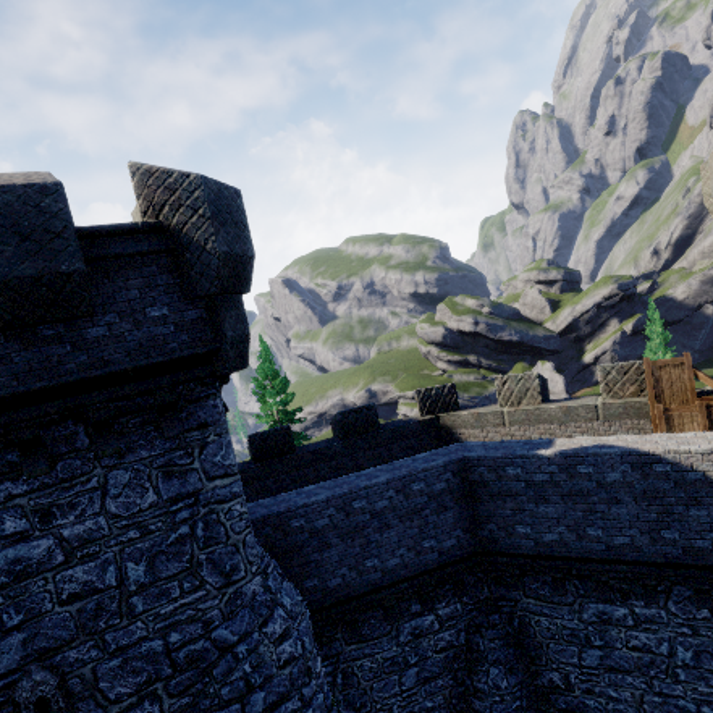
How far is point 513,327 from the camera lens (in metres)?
68.5

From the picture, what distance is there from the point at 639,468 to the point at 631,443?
559 millimetres

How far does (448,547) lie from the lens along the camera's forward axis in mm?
12829

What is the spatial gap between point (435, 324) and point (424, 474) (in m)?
59.9

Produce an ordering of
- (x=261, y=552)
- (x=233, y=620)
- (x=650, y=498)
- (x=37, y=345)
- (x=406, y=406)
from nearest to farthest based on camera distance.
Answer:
(x=37, y=345), (x=233, y=620), (x=261, y=552), (x=650, y=498), (x=406, y=406)

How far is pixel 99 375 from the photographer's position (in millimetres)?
7621

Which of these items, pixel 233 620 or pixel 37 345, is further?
pixel 233 620

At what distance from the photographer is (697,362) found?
69.0m

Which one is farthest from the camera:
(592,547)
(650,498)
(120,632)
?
(592,547)

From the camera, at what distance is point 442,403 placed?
17341mm

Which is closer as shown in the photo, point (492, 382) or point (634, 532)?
point (634, 532)

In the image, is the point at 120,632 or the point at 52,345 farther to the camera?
the point at 120,632

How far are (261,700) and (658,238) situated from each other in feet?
290

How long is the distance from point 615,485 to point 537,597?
3933 millimetres

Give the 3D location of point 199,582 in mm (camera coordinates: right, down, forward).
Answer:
(-2736, 3962, 8818)

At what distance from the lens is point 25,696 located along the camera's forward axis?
7.35 m

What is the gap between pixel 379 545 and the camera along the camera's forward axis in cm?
1230

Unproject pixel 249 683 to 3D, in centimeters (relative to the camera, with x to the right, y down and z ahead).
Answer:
(-190, 582, 892)

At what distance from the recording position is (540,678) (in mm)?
13476

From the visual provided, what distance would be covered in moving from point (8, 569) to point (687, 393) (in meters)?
15.4

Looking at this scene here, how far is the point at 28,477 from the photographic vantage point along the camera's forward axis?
24.3 feet

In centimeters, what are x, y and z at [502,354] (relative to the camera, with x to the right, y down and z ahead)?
(1979, -1, 7086)

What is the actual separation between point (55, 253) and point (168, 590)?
5.65 m
